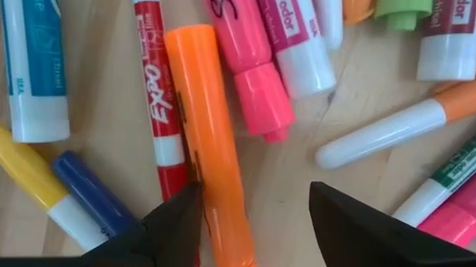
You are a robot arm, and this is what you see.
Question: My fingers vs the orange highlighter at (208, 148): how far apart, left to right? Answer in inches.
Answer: left: 0.6in

